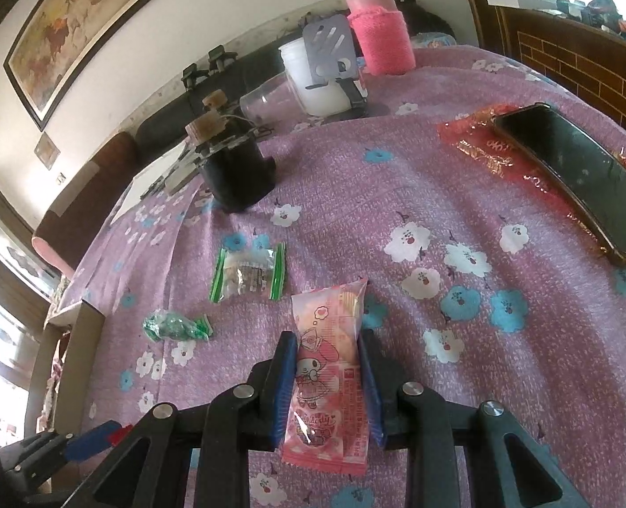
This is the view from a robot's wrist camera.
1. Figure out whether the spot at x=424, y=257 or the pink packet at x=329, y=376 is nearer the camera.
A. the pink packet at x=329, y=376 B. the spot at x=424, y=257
A
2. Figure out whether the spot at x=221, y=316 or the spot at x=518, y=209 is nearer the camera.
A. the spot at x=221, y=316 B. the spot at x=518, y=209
B
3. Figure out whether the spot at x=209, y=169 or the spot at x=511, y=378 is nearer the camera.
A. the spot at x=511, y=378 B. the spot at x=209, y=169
A
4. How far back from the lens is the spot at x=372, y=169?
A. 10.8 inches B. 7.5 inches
B
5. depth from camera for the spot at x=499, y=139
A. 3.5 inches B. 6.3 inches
B
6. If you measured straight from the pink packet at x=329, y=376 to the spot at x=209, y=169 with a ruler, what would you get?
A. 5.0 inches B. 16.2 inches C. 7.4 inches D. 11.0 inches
C
